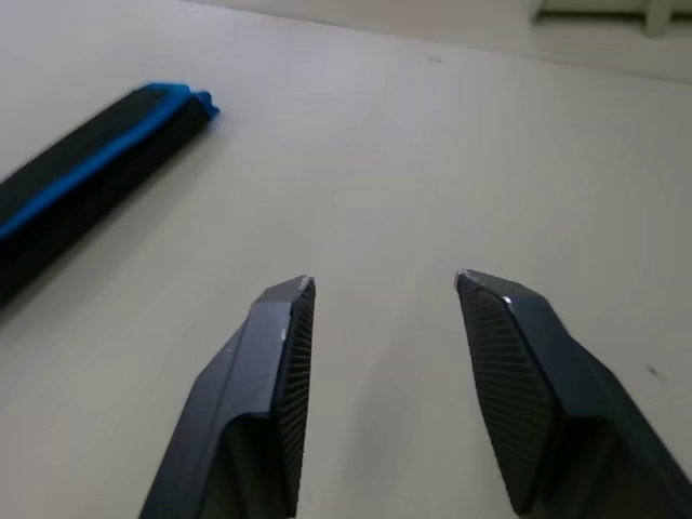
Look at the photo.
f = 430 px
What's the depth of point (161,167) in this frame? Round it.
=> 24 centimetres.
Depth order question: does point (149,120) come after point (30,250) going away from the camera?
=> Yes.
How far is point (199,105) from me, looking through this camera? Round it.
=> 25 centimetres.
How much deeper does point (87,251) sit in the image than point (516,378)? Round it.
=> 14 centimetres.
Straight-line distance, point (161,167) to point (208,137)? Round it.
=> 3 centimetres.
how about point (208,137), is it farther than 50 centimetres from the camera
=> No.
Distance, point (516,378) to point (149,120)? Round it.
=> 23 centimetres.
